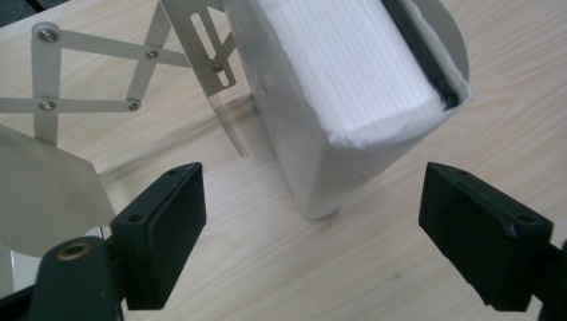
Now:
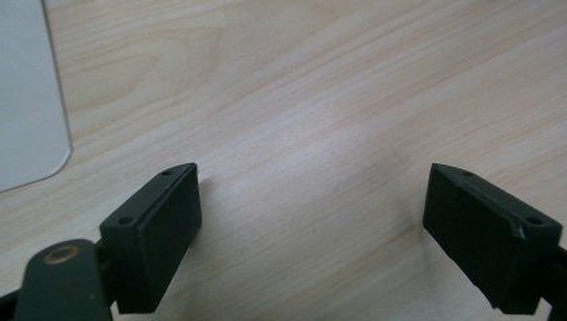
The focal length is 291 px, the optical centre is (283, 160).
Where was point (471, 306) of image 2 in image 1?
out of view
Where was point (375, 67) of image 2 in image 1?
[251, 277]
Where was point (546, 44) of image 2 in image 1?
[344, 258]
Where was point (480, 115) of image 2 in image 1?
[300, 303]
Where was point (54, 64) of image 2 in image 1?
hidden
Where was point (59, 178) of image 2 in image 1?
out of view
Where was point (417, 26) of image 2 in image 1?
[276, 250]
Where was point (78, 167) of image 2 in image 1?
out of view
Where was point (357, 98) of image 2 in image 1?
[240, 295]
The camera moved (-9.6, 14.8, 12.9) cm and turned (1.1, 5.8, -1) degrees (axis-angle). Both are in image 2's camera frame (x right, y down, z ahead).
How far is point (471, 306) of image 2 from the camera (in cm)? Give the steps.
In image 1: out of view, so can't triangulate
Depth by eye ≈ 10.0 cm
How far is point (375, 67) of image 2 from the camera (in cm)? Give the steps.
In image 1: (251, 277)
Lens distortion: small
With the camera's turn undone = (251, 277) rotated by (-1.1, -5.8, 1) degrees = (218, 285)
Disparity in y = 285 - 67 = 218 px
Pixels from centre = 285 - 160 = 125 px
Depth = (focal length · move down - pixels from centre · move ahead) / disparity = (291 · 14.8 - 125 · 12.9) / 218 = (4306.8 - 1612.5) / 218 = 2694.3 / 218 = 12.4 cm
